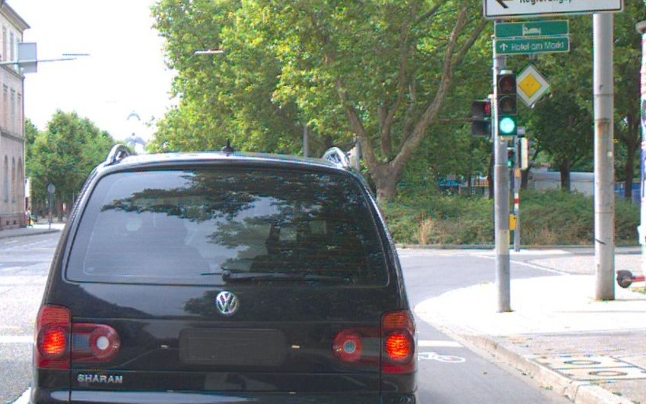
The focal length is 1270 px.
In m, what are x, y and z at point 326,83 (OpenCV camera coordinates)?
(0.11, -4.04, 45.90)

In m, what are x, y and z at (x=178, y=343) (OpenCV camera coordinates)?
(-0.58, 0.54, 5.10)

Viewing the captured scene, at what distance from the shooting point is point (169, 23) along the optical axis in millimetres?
60701

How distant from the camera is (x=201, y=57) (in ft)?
204

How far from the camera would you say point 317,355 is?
17.2 ft

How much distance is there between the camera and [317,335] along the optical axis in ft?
17.2

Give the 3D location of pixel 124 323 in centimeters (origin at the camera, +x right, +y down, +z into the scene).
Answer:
(-81, 47, 514)

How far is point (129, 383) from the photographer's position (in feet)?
16.7

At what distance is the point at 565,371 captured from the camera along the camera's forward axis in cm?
1135

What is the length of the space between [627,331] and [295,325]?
9.36 m

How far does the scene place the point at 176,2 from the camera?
60531 mm

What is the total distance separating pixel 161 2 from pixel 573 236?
29.0 metres

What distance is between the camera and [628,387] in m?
10.3

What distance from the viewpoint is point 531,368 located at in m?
12.2

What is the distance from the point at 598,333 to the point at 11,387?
21.6 feet
